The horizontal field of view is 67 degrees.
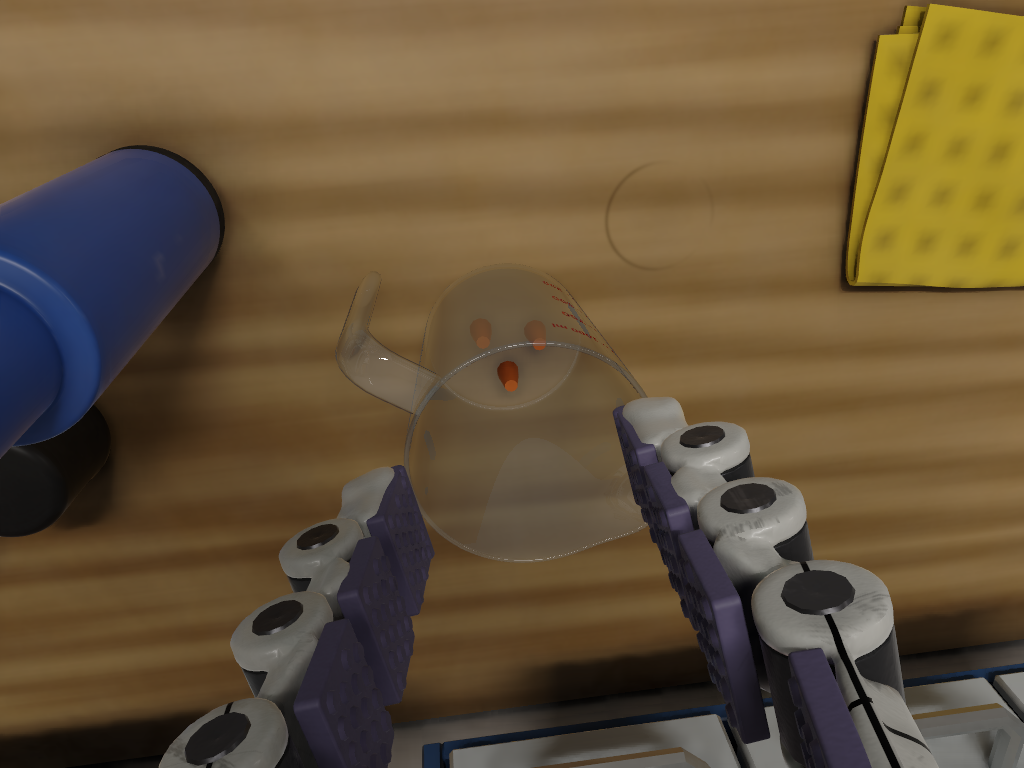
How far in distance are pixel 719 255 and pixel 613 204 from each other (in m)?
0.08

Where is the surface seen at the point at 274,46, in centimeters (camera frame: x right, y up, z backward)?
(-12.4, 17.6, -40.4)

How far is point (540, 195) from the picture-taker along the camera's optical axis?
0.45m

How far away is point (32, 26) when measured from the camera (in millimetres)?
389

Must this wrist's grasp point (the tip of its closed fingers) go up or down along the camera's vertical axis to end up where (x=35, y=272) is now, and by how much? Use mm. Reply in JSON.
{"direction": "up", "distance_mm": 63}

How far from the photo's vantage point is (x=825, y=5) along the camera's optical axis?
1.386ft

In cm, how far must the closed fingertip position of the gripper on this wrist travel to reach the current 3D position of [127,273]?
22.6

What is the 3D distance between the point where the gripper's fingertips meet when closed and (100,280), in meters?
0.21

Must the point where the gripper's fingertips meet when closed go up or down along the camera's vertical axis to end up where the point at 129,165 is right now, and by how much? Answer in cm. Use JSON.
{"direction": "up", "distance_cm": 13.2}

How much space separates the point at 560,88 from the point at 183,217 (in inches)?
8.26

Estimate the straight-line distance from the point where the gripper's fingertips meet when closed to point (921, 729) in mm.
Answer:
266

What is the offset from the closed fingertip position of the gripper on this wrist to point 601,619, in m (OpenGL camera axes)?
(0.067, -0.156, -0.454)

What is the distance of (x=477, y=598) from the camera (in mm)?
580

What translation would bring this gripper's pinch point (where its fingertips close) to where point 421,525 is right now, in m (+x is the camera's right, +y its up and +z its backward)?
(-0.021, -0.003, -0.018)

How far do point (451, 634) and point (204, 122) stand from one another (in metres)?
0.40

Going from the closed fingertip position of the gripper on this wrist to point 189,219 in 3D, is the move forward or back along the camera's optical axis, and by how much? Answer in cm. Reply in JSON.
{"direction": "forward", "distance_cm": 23.2}

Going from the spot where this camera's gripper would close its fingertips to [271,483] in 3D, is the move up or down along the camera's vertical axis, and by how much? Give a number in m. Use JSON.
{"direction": "down", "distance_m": 0.040}

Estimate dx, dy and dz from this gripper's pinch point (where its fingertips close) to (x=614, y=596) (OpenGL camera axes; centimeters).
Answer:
(7.6, -13.6, -44.6)

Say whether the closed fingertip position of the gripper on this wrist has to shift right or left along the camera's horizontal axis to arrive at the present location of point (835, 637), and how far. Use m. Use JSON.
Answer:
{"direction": "right", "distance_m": 0.032}

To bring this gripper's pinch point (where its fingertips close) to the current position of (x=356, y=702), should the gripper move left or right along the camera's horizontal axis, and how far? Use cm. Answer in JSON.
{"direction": "left", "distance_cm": 2.4}
